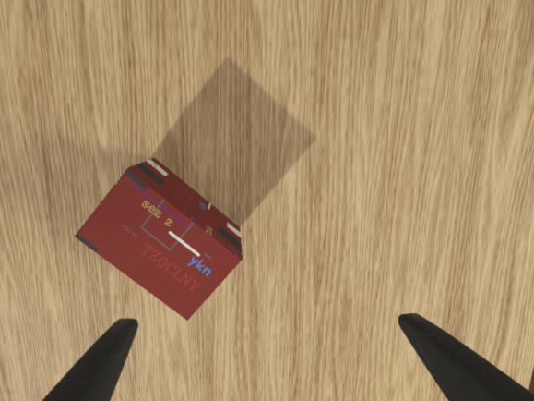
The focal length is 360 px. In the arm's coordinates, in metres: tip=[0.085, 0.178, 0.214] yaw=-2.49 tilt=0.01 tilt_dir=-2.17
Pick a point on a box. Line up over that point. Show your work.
Box: at (164, 236)
Spot straight below the gripper: (248, 217)
Error right in the image ≈ -0.049 m
Error up in the image ≈ 0.007 m (as if seen from straight overhead; perspective puts the point's pixel below the landing spot)
Image right, in the arm's axes = (cos(yaw), sin(yaw)) = (cos(-2.49), sin(-2.49)) = (-0.795, -0.606)
Image up, in the arm's axes = (-sin(yaw), cos(yaw)) = (0.606, -0.795)
Move = error right × image right + error up × image up = -0.049 × (-0.795, -0.606) + 0.007 × (0.606, -0.795) = (0.043, 0.024) m
Target = tip + move = (0.085, 0.178) + (0.043, 0.024) = (0.128, 0.202) m
Distance to move = √(0.043² + 0.024²) = 0.049 m
Lined up before the move (within 0.02 m)? 0.049 ≥ 0.02, so no
